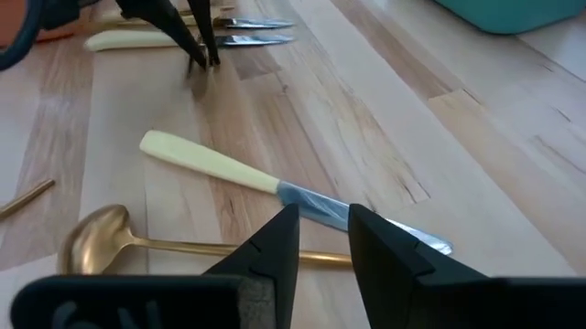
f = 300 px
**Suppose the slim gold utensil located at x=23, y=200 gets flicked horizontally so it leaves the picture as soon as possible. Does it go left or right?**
left

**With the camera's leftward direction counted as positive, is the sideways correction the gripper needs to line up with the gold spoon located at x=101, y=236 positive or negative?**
positive

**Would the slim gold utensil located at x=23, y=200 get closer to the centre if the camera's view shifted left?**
yes

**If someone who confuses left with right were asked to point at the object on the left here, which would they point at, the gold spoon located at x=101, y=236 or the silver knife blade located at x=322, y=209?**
the silver knife blade

